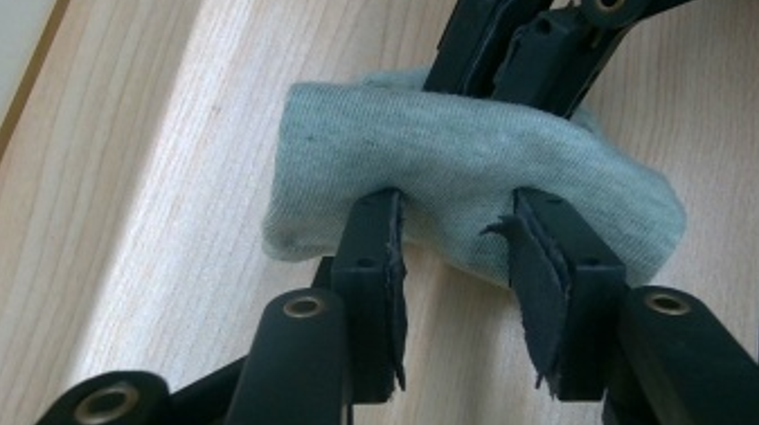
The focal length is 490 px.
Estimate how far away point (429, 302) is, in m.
0.13
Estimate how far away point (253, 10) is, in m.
0.15
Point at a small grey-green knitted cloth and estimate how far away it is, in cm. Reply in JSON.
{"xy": [374, 136], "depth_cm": 8.5}
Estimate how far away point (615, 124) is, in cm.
14.2
